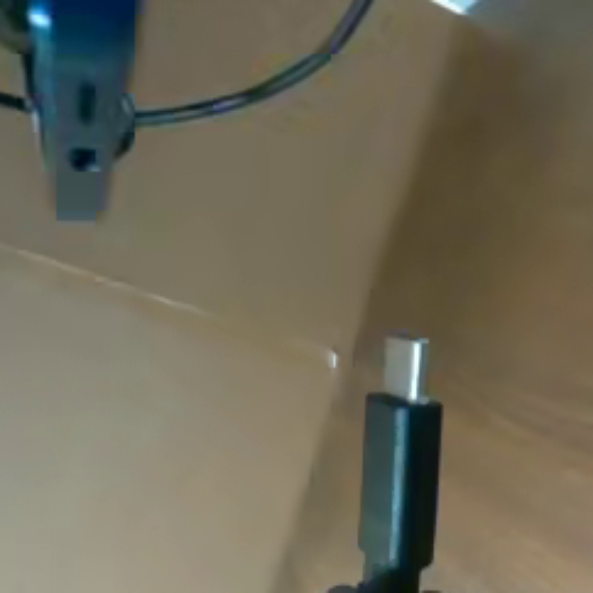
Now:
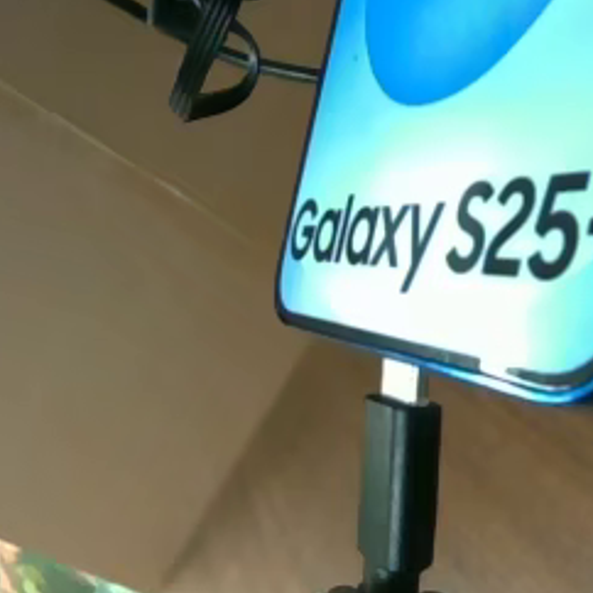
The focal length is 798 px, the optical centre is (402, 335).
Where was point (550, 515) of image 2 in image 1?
[579, 516]
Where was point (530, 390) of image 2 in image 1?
moved
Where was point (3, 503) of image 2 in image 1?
out of view
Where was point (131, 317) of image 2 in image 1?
[145, 429]
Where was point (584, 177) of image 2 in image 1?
moved
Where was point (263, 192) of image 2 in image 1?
[247, 277]
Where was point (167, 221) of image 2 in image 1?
[161, 327]
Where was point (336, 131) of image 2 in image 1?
moved
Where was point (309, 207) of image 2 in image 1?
moved
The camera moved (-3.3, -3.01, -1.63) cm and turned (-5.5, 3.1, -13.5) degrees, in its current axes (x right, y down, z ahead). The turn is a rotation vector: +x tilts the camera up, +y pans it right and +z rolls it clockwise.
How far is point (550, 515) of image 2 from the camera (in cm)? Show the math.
Match in image 1: (579, 516)
Lens distortion: small
Corrected for the turn = (579, 516) rotated by (5.5, -3.1, 13.5) degrees = (495, 466)
Shift in x = 495 − 550 = -55 px
Pixels from centre = 495 − 402 = 93 px
Depth = (focal length × move right − pixels from centre × move ahead) ÷ shift = (798 × (-3.3) − 93 × (-1.63)) ÷ (-55) = (-2633.4 − (-151.59)) ÷ (-55) = -2481.81 ÷ (-55) = 45.1 cm
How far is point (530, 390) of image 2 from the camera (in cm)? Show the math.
Match in image 1: it moved, so can't triangulate
Depth ≈ 6.2 cm
